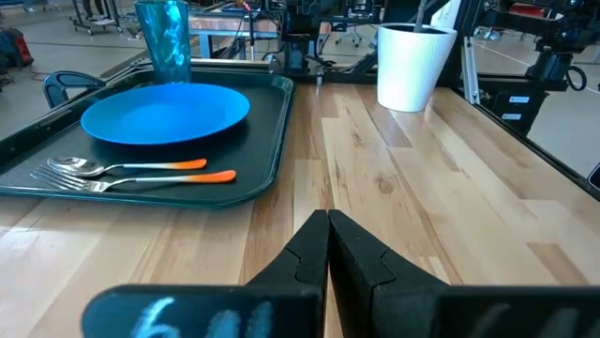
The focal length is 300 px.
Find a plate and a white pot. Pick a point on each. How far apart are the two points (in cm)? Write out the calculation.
Plate: at (166, 112), depth ≈ 51.8 cm
White pot: at (412, 53), depth ≈ 50.0 cm
Gap across the image ≈ 42.6 cm
Depth gap = 51.8 - 50.0 = 1.8 cm
Straight-line distance = √(gap across the image² + depth gap²) = √(42.6² + 1.8²) = 42.6 cm
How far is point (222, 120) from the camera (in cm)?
48.9
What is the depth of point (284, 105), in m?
0.56
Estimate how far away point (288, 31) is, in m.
0.65
